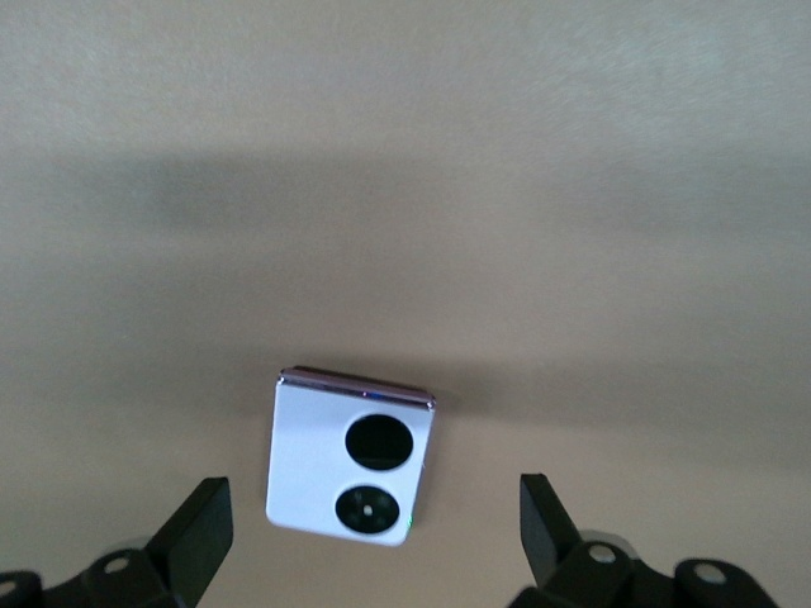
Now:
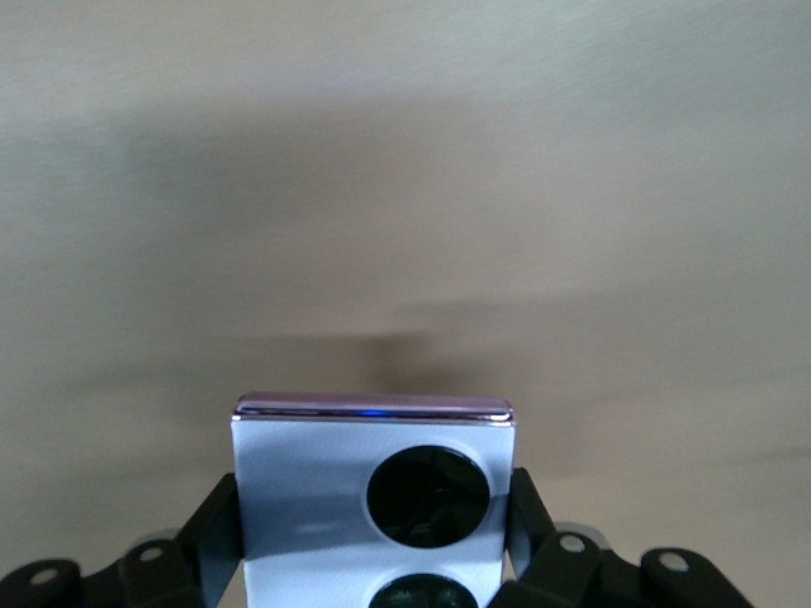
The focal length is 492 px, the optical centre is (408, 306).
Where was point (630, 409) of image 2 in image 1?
out of view
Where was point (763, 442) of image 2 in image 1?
out of view
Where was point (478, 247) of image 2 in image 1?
out of view
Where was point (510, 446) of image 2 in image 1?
moved
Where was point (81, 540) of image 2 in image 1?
[528, 379]
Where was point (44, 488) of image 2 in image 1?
[526, 313]
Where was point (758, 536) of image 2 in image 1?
out of view
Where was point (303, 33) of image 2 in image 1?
out of view
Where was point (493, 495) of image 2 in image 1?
moved
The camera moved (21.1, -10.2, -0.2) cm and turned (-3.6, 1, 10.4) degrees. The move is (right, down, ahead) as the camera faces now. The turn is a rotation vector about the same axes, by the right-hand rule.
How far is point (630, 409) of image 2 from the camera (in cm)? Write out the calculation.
Same point in image 1: out of view, so can't triangulate
Depth by eye: about 20.9 cm
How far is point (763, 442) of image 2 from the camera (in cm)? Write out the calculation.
Same point in image 1: out of view, so can't triangulate
Depth by eye: about 21.7 cm
